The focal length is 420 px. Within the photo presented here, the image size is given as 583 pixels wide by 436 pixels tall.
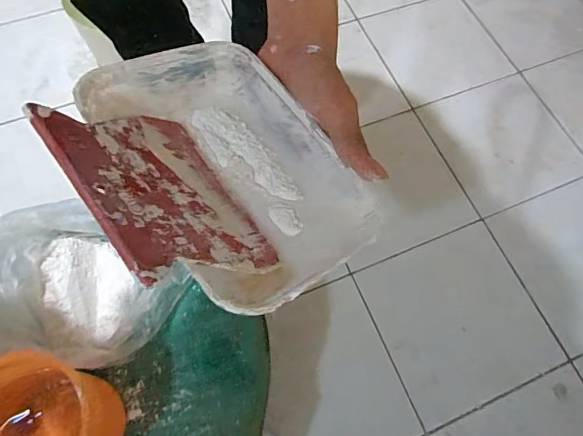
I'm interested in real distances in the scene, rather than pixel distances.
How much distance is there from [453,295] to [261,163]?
0.621 meters

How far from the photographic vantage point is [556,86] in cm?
99.2

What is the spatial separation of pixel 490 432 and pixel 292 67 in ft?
2.292

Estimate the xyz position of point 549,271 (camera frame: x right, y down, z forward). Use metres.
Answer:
(0.498, 0.103, 0.773)

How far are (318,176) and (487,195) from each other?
0.671 m

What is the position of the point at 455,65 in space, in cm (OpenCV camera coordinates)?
(39.1, -36.2, 95.9)

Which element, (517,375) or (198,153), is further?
(517,375)

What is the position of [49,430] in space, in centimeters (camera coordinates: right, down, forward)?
(-24.8, 22.0, 45.0)

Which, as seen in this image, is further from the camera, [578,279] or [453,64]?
[453,64]

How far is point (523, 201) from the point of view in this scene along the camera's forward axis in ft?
2.660

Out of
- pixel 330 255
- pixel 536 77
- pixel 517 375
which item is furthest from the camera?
pixel 536 77

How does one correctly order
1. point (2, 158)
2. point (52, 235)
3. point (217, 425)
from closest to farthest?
point (217, 425)
point (52, 235)
point (2, 158)

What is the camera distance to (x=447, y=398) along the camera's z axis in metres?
0.699

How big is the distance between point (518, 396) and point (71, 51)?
1.171m

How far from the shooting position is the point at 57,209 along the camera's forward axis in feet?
1.687

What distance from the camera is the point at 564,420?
678 millimetres

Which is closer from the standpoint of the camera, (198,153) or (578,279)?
(198,153)

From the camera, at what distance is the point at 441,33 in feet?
3.278

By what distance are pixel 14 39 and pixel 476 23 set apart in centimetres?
109.6

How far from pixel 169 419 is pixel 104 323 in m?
0.137

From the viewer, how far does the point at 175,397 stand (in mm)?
477

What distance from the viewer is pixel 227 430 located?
0.470m

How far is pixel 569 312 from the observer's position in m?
0.742
